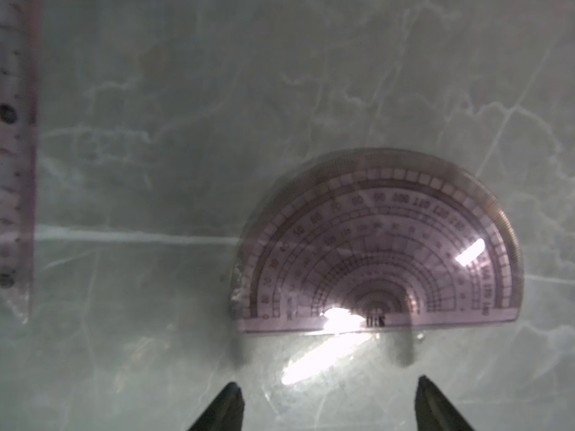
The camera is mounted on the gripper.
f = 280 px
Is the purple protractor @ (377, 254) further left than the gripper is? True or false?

false

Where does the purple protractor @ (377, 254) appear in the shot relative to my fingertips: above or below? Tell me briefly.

In the shot, the purple protractor @ (377, 254) is above the fingertips.

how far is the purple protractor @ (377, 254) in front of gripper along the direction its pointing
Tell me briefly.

17 mm from the fingertips.

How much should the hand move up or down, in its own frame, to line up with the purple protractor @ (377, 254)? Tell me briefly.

You need 42 mm up.

